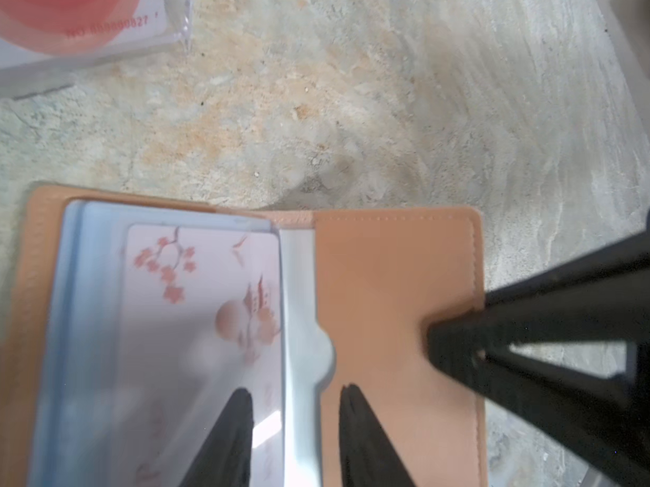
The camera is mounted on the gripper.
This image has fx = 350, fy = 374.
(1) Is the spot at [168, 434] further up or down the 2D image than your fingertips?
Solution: down
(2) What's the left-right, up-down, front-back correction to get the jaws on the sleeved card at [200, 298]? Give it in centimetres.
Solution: left 3.2 cm, up 0.8 cm, forward 2.8 cm
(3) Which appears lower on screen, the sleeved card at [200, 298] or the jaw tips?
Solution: the jaw tips
